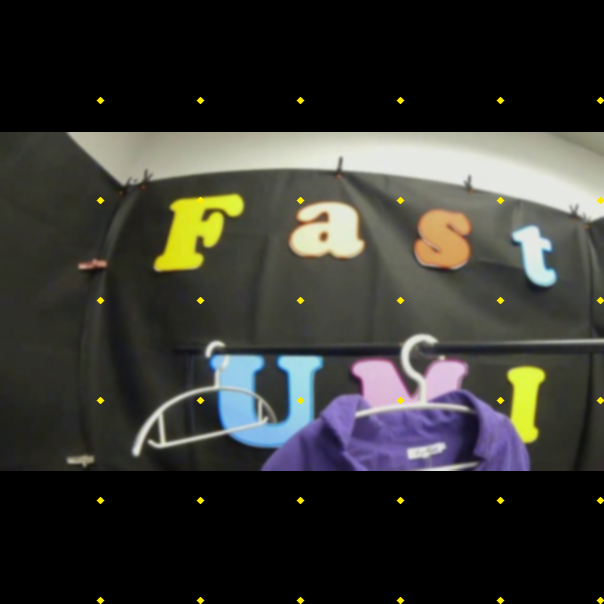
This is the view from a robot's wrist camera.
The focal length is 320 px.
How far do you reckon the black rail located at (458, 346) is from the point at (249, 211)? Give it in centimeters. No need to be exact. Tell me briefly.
Close to 91 centimetres.
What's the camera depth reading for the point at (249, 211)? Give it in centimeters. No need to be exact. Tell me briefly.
Somewhere near 105 centimetres.
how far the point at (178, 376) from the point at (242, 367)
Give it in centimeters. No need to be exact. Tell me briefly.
approx 22 centimetres
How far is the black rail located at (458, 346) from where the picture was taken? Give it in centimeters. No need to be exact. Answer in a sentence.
That's 34 centimetres.
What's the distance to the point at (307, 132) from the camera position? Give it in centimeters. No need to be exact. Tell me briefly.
Roughly 154 centimetres from the viewpoint.
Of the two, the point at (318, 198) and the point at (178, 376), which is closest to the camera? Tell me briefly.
The point at (178, 376).
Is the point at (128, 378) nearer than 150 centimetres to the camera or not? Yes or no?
Yes.
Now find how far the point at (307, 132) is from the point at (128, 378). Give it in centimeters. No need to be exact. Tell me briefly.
Looks like 157 centimetres.
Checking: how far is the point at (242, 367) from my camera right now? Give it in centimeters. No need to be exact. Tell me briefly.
About 90 centimetres from the camera.
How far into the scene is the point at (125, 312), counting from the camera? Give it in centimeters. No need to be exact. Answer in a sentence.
It's about 98 centimetres away.
